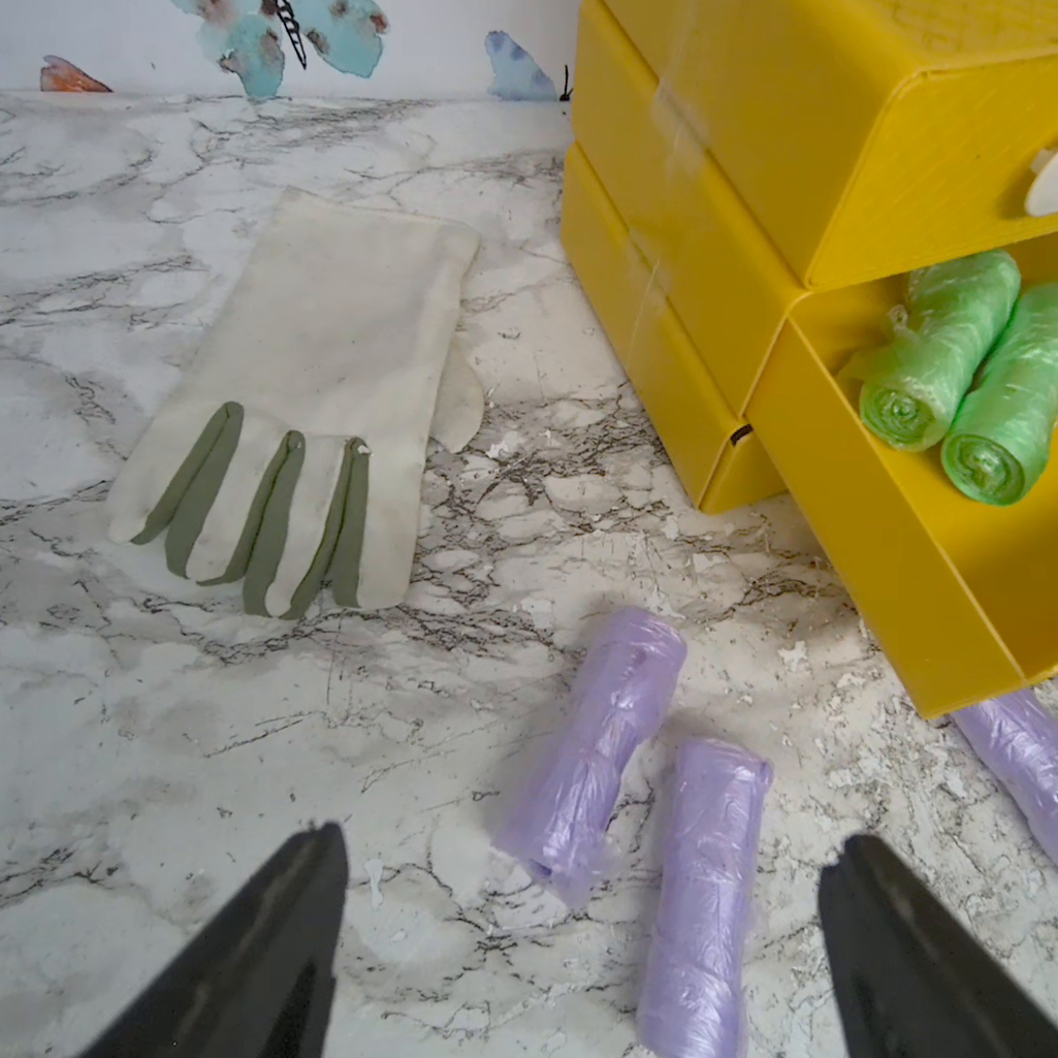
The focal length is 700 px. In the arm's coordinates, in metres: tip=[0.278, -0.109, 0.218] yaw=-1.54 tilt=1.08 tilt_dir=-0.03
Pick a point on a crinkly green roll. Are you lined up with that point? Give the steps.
Crinkly green roll: at (950, 319)
Spot straight below the gripper: (510, 937)
Gap right in the picture ≈ 0.167 m
Gap up in the picture ≈ 0.201 m
Picture right, in the arm's axes = (cos(yaw), sin(yaw)) = (cos(-1.54), sin(-1.54)) = (0.031, -1.000)
Picture up, in the arm's axes = (-sin(yaw), cos(yaw)) = (1.000, 0.031)
Move = gap right * picture right + gap up * picture up = 0.167 * (0.031, -1.000) + 0.201 * (1.000, 0.031) = (0.206, -0.161) m
Target = tip + move = (0.278, -0.109) + (0.206, -0.161) = (0.484, -0.270) m
Distance to move = sqrt(0.206^2 + (-0.161)^2) = 0.261 m
Lined up (within 0.02 m)? 0.261 >= 0.02, so no
